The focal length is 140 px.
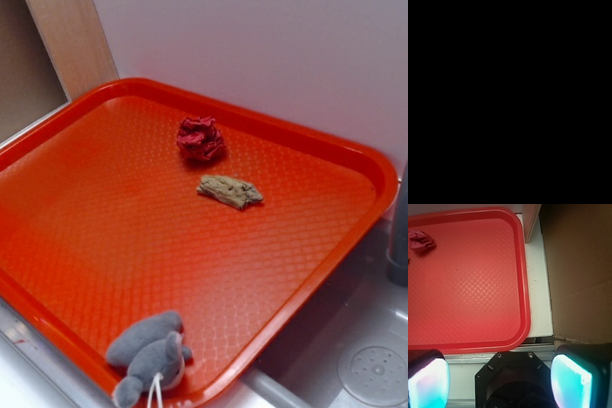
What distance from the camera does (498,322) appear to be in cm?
32.3

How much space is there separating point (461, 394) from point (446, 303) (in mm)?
219

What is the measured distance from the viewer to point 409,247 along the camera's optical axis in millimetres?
318

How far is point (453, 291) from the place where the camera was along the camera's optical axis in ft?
1.046

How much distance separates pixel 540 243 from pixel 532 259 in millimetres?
43

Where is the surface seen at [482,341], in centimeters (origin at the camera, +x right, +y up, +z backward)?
(-6.3, -8.3, -31.7)

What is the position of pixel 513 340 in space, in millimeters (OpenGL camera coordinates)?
(8, -78, -316)

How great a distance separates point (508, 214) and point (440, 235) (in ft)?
0.575

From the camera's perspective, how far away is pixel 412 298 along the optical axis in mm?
308

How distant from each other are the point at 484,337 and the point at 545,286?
185 mm

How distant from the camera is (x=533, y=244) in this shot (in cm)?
34.7

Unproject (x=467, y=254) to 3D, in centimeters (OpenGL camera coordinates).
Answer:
(-10.1, 12.6, -33.0)

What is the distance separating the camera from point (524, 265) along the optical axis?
1.082ft

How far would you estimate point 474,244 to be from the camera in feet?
1.094

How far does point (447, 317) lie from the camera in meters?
0.312

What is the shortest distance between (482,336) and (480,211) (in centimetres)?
30.0

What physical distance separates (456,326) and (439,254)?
0.592 feet

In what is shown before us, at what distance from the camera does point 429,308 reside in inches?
12.19
